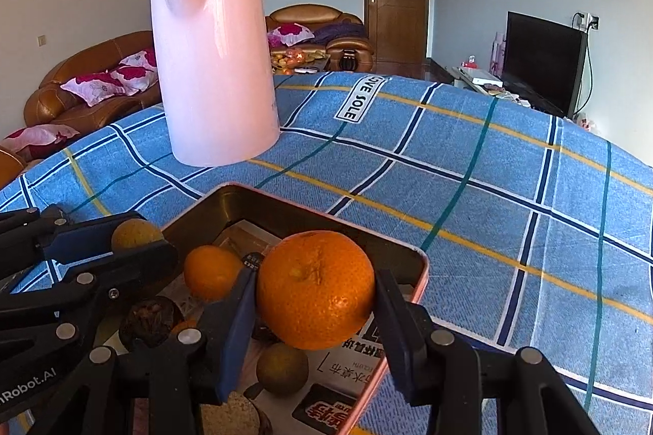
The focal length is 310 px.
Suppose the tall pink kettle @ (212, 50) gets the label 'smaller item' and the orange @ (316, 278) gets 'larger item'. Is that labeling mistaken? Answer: Yes
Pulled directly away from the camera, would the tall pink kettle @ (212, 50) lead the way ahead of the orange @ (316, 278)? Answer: Yes
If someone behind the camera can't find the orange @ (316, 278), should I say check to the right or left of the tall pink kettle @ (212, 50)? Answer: Right
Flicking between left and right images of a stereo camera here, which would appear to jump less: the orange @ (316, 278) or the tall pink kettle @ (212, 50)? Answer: The tall pink kettle
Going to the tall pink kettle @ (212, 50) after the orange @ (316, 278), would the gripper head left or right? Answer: Left
